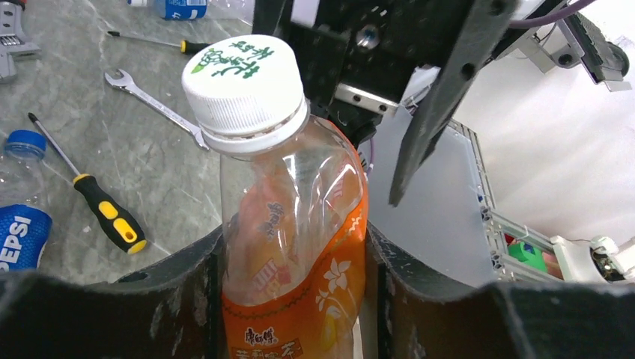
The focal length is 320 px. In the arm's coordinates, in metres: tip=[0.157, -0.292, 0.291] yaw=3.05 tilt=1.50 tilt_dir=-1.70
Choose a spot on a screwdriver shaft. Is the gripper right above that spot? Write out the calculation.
Screwdriver shaft: at (31, 116)
Spot straight below the gripper: (303, 219)
Error right in the picture: about -0.212 m
Error up in the picture: about 0.190 m
Picture right, in the arm's axes = (cos(yaw), sin(yaw)) = (cos(3.05), sin(3.05)) = (-0.996, 0.091)
Picture up, in the arm's axes = (-sin(yaw), cos(yaw)) = (-0.091, -0.996)
Move = error right * picture right + error up * picture up = -0.212 * (-0.996, 0.091) + 0.190 * (-0.091, -0.996) = (0.194, -0.209) m
Goal = tip + move = (0.157, -0.292) + (0.194, -0.209) = (0.351, -0.501) m
Distance to move = sqrt(0.194^2 + (-0.209)^2) = 0.285 m
Lined up (within 0.02 m)? 0.285 >= 0.02, so no
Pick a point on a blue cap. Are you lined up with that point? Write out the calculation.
Blue cap: at (22, 136)
Spot straight below the gripper: (303, 219)
Error right in the picture: about -0.198 m
Error up in the picture: about 0.147 m
Picture right, in the arm's axes = (cos(yaw), sin(yaw)) = (cos(3.05), sin(3.05)) = (-0.996, 0.091)
Picture up, in the arm's axes = (-sin(yaw), cos(yaw)) = (-0.091, -0.996)
Move = error right * picture right + error up * picture up = -0.198 * (-0.996, 0.091) + 0.147 * (-0.091, -0.996) = (0.184, -0.164) m
Goal = tip + move = (0.157, -0.292) + (0.184, -0.164) = (0.341, -0.456) m
Distance to move = sqrt(0.184^2 + (-0.164)^2) = 0.246 m
Lined up (within 0.02 m)? 0.246 >= 0.02, so no
